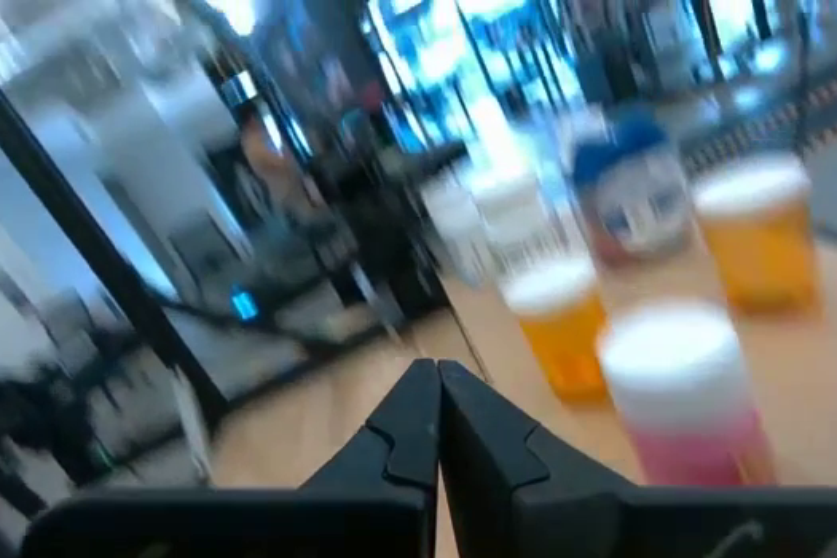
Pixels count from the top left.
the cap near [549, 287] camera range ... 232 millimetres
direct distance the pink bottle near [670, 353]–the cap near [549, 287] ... 91 millimetres
